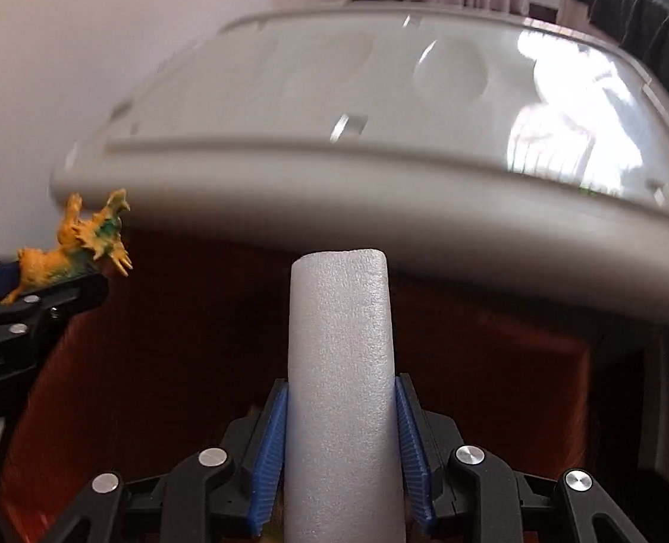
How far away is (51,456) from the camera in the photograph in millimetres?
202

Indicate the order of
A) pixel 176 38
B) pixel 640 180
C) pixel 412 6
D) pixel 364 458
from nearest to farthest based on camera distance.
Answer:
pixel 364 458 < pixel 640 180 < pixel 412 6 < pixel 176 38

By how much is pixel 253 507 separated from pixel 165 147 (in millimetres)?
282

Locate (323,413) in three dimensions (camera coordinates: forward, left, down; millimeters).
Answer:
(104, 4, 42)

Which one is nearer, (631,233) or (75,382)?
(631,233)

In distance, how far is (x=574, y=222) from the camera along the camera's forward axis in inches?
6.51

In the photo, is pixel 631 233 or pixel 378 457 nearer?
pixel 378 457

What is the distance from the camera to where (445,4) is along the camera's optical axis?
149.3 centimetres

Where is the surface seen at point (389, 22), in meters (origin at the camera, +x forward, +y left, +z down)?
(0.389, -0.067, -0.323)

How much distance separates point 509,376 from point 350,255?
0.468 feet

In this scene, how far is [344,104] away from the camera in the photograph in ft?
0.86

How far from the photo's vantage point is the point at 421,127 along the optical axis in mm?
231

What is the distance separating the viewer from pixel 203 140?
0.846 ft

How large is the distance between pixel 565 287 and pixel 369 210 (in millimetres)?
109

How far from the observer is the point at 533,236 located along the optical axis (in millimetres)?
160

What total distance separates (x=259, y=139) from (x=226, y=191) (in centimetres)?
5.6

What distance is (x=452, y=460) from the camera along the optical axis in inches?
2.81

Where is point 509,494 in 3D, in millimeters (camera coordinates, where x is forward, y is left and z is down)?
(58, -36, 45)

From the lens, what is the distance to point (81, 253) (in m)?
0.15

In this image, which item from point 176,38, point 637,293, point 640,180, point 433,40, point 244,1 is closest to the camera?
point 637,293

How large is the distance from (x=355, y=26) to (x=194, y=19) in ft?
1.81

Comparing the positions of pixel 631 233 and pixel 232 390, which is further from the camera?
pixel 232 390

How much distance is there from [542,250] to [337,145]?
0.14 metres
